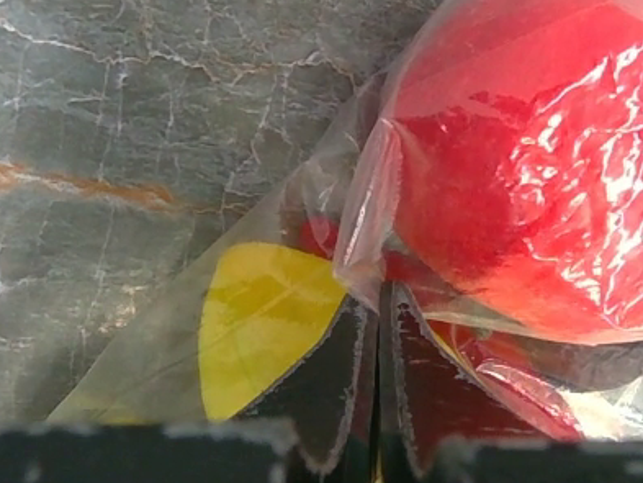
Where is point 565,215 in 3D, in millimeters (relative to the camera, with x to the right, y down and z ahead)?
(43, -5, 122)

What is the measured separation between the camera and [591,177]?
0.121m

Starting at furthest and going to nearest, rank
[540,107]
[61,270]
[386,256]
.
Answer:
[61,270]
[386,256]
[540,107]

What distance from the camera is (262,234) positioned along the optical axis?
0.169 meters

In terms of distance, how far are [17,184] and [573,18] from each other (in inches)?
4.63

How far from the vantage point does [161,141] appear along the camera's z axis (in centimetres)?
16.4

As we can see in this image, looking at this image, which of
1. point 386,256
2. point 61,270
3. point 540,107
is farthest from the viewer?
point 61,270

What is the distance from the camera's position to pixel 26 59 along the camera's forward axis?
0.484ft

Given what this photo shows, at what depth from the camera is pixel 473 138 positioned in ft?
0.399

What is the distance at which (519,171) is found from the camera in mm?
120

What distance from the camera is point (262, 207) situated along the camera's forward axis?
6.94 inches

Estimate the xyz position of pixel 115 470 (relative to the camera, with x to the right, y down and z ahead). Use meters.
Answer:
(-0.009, 0.011, 0.034)

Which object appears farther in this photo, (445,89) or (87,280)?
(87,280)

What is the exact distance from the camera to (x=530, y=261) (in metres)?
0.125

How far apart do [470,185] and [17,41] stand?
9.5cm

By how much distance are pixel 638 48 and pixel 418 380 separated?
0.073 m

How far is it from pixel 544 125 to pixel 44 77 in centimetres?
10.1

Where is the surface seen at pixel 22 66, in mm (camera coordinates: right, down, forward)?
(-60, -36, 148)

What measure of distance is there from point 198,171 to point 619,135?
9.5 cm

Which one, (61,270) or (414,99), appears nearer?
(414,99)

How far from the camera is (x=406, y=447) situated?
0.231ft

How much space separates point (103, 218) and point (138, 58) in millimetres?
37

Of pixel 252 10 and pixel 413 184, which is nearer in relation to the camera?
pixel 413 184
